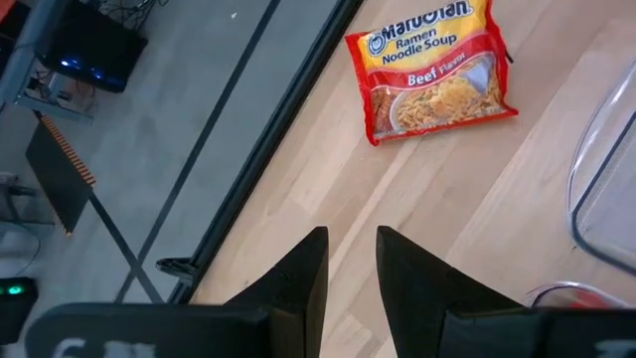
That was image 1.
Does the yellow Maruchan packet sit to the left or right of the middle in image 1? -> right
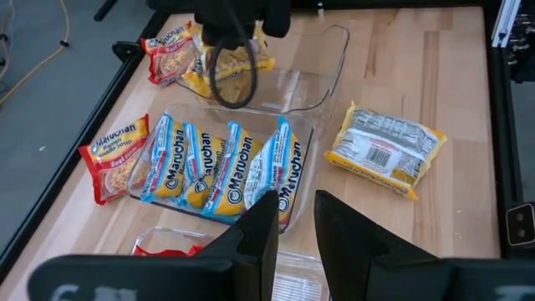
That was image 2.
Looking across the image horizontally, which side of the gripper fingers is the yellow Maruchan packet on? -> right
